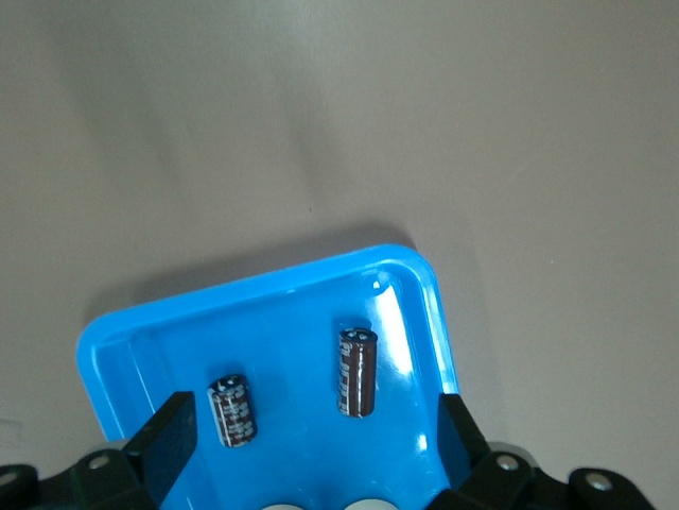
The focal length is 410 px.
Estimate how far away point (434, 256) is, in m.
0.32
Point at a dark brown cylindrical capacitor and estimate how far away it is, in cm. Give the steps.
Location: (357, 340)
Opposite edges: (356, 417), (358, 328)
Size in the image = √((358 − 356)² + (417 − 328)²) = 89 px
True size ≈ 6.7 cm
Depth = focal length × true size / size in the image = 410 × 6.7 / 89 = 30.9 cm
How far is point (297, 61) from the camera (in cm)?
29.0
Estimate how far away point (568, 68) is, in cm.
30.1
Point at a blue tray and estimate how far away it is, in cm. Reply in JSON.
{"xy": [270, 326], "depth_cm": 32.3}
